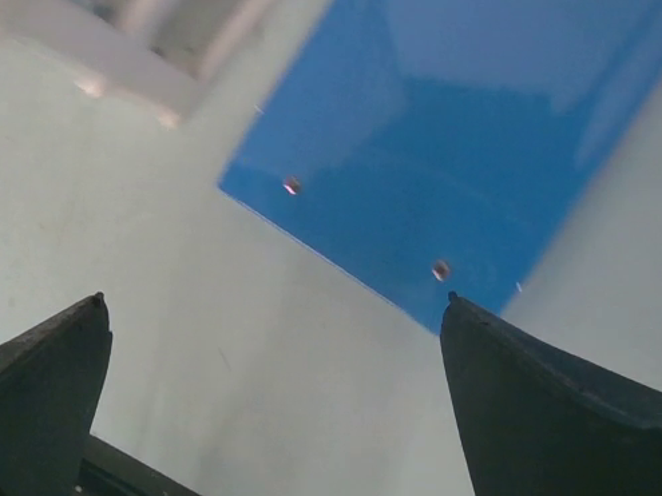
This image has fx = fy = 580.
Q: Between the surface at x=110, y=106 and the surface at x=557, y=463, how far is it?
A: 35.4 centimetres
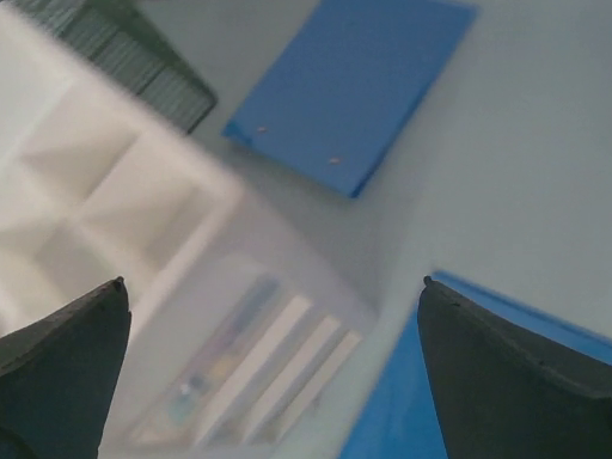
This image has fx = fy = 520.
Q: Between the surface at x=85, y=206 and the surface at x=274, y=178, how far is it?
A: 29.3 centimetres
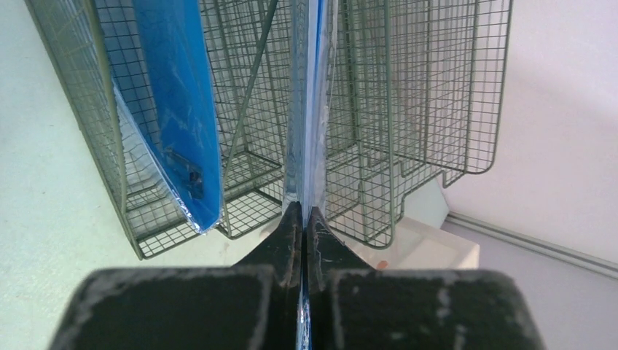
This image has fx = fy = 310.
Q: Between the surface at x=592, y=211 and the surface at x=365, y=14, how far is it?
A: 57.8 centimetres
